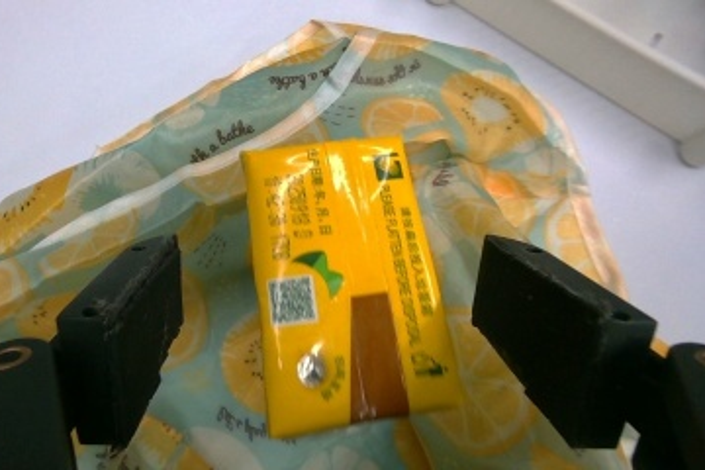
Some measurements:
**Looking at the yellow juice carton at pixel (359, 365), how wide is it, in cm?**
Roughly 3.8 cm.

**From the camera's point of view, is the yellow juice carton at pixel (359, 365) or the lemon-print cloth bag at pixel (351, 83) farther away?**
The lemon-print cloth bag.

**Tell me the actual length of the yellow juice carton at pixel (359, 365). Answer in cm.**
Roughly 6.1 cm.

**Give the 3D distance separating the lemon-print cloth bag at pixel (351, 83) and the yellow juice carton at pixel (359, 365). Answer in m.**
Roughly 0.106 m.

